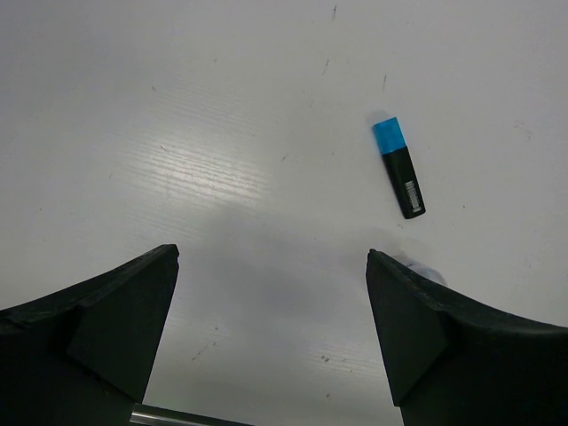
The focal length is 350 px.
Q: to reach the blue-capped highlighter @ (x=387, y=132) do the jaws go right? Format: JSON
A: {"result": true}
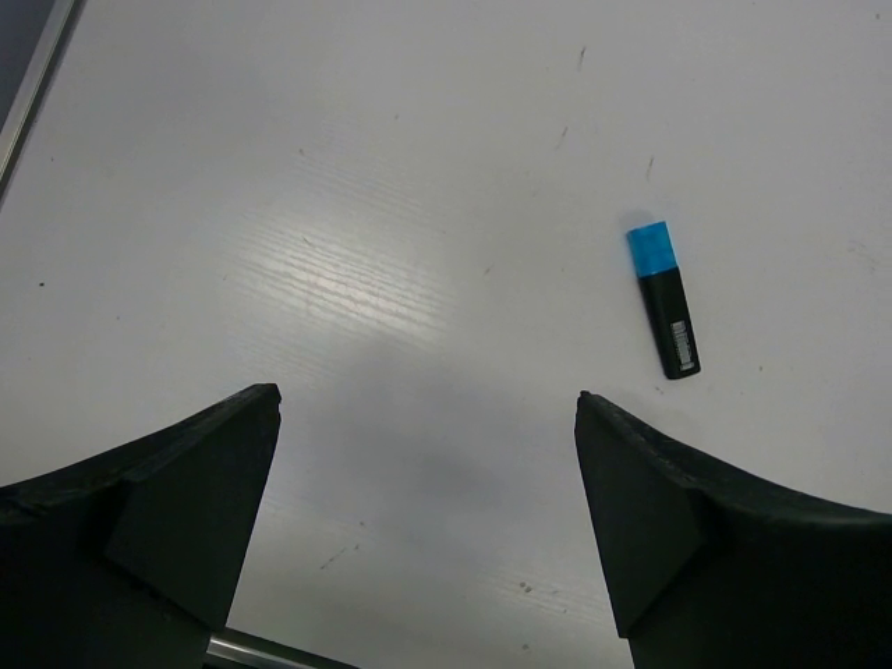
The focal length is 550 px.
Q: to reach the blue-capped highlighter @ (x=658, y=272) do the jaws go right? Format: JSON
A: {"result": true}
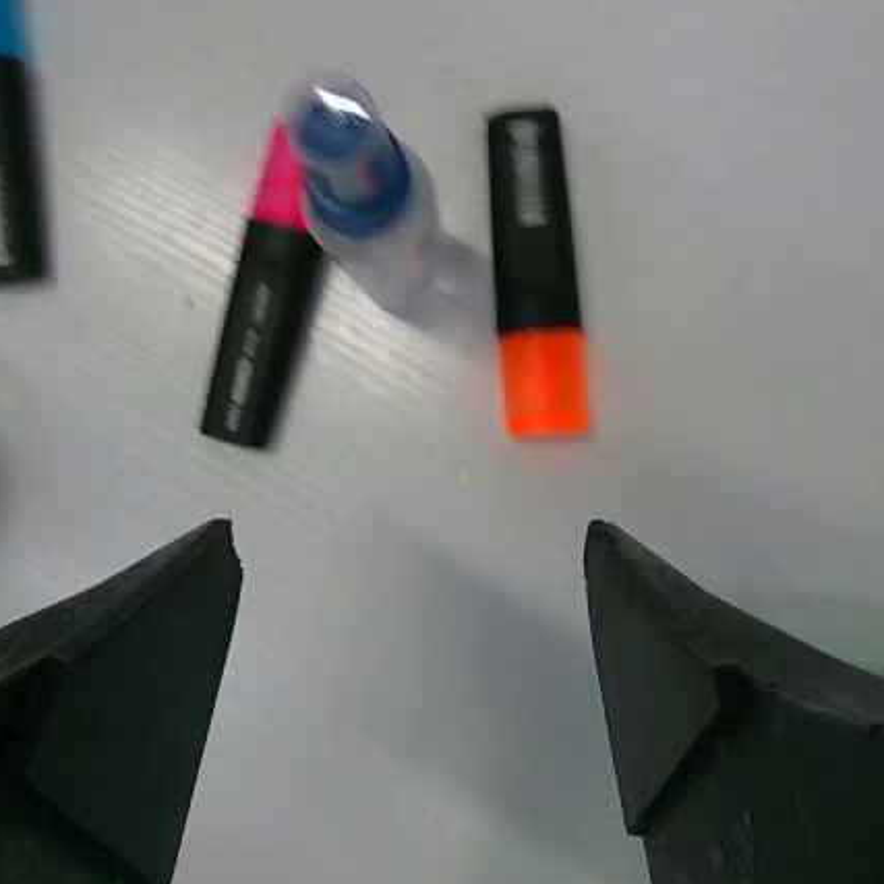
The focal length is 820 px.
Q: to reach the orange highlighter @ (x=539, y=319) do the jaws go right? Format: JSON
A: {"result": true}
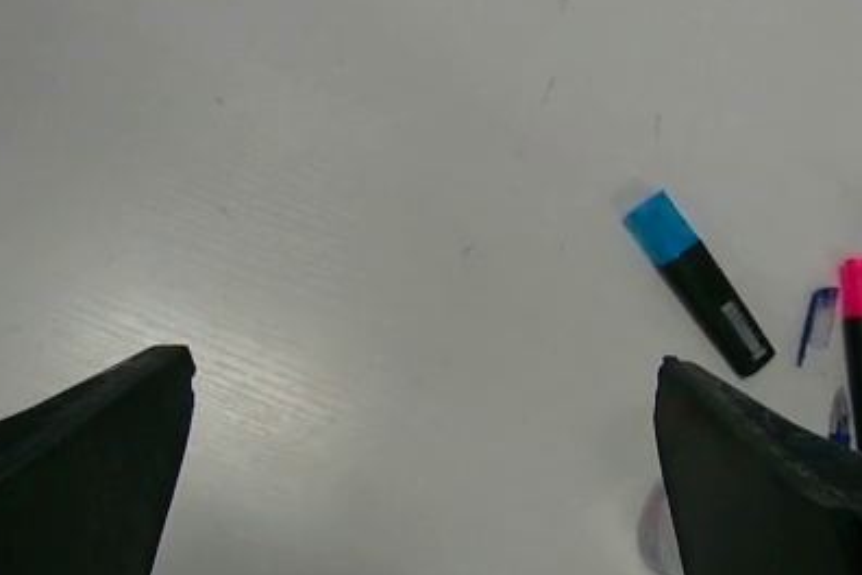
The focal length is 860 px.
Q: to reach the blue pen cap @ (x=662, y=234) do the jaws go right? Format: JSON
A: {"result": true}
